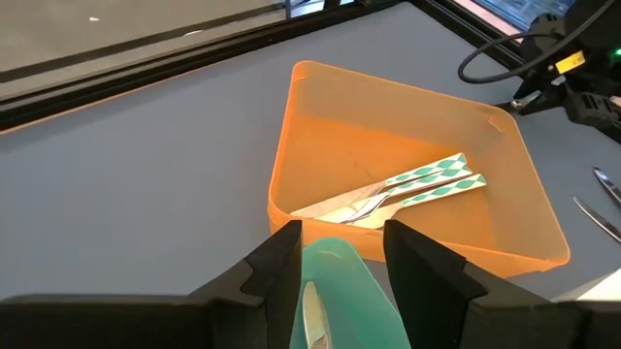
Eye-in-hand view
> Reading the scene right to left like a line of text, which comes first, the pale yellow flat-handled utensil at [453, 161] or the metal blade at [600, 221]?
The metal blade.
> If the wrist camera were aimed at the metal blade at [600, 221], which way should it pan to aim at the pale yellow flat-handled utensil at [453, 161], left or right?
Left.
